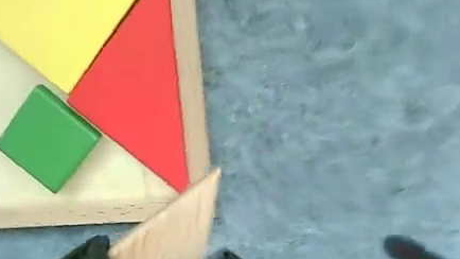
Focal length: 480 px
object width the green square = 36 millimeters
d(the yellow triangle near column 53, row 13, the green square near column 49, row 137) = 52 millimeters
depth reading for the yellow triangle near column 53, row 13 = 197 millimeters
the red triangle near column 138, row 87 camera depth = 201 millimeters
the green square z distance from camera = 211 millimeters
